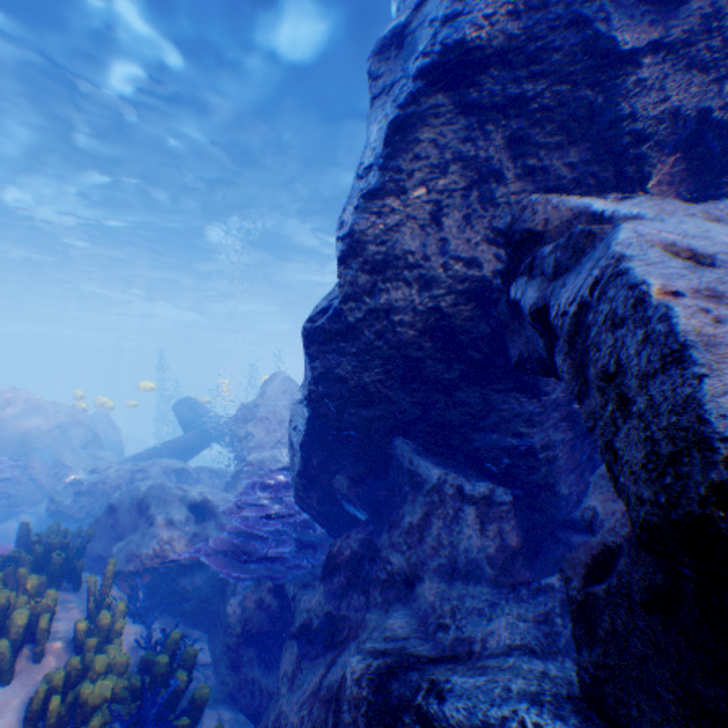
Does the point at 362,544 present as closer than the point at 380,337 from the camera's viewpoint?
No

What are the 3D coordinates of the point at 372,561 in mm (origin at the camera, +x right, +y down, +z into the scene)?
(58, 1832, 4720)

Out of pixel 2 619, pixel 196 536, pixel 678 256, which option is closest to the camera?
pixel 678 256

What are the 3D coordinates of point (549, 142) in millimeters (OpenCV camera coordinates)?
(1230, -1485, 3846)

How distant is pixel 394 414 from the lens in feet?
15.3

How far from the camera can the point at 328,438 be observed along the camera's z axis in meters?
5.31

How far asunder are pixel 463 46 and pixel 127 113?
1500cm

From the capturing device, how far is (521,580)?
3.84 m

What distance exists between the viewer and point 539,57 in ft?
12.1

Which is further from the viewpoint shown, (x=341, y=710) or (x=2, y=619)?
(x=2, y=619)

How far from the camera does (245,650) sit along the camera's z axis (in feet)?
19.0

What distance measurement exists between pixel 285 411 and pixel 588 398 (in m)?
11.5

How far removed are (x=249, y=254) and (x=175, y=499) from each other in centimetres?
2280

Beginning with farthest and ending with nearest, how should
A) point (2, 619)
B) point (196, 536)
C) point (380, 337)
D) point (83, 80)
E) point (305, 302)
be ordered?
point (305, 302) → point (83, 80) → point (196, 536) → point (2, 619) → point (380, 337)

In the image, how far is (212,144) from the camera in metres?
17.2

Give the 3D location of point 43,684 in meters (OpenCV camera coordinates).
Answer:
(-2.72, 2.72, 3.94)

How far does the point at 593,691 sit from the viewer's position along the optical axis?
175 centimetres

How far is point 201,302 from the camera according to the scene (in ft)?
137

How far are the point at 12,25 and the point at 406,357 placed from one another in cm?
1389

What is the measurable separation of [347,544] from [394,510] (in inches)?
24.3

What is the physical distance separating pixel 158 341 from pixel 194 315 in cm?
2289

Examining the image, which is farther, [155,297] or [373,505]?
[155,297]

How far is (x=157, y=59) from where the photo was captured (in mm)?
13174
